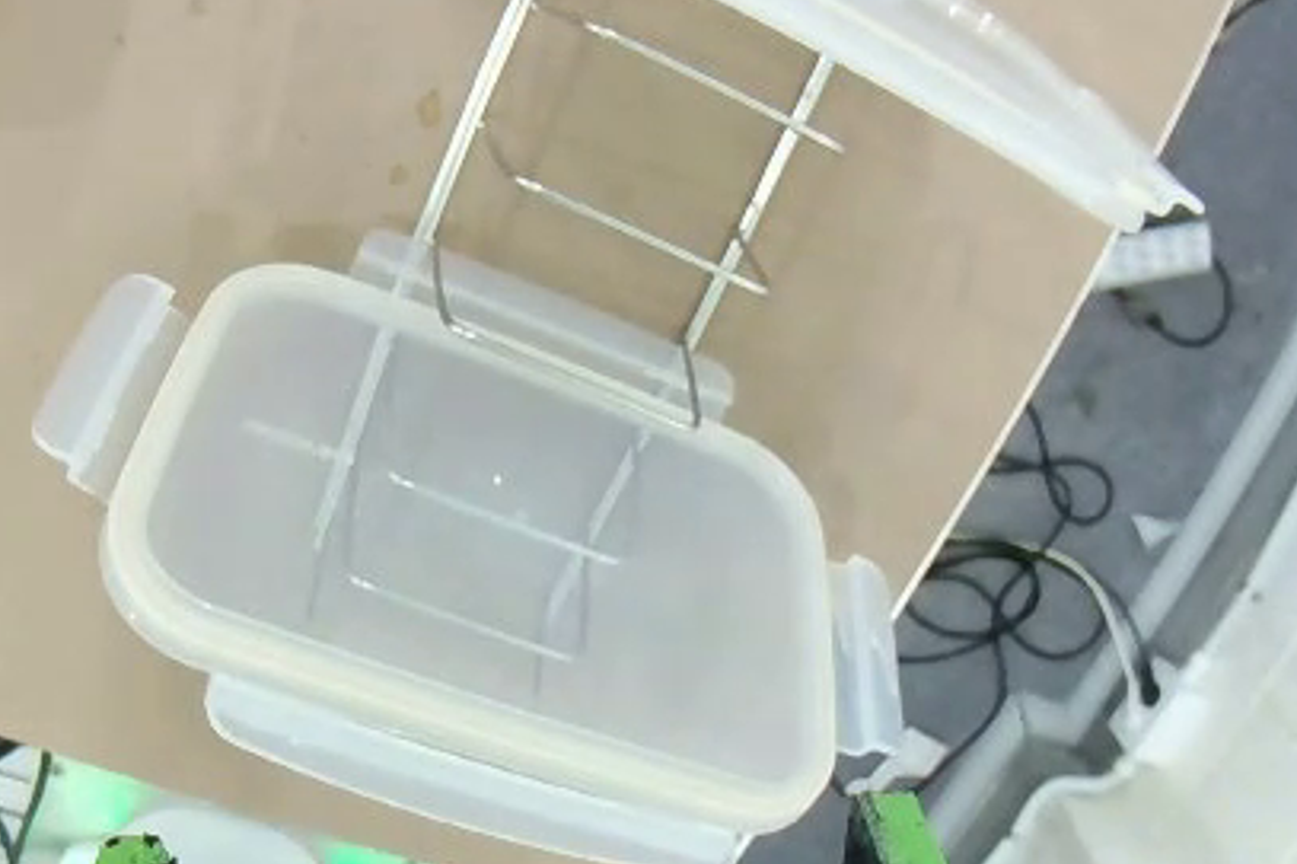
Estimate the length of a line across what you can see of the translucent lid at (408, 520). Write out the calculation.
Physical span ≈ 18.2 cm
Endpoints: (146, 428), (831, 670)
Span in the image = √((831 - 146)² + (670 - 428)²) = 726 px
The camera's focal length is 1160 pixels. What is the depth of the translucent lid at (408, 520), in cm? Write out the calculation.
Distance = focal length · physical span / span in the image = 1160 · 18.2 / 726 = 29.1 cm
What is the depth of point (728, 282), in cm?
35.3
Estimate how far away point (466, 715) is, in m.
0.24
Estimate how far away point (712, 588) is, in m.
0.30
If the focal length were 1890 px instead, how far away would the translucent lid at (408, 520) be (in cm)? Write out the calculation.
Distance = focal length · physical span / span in the image = 1890 · 18.2 / 726 = 47.4 cm
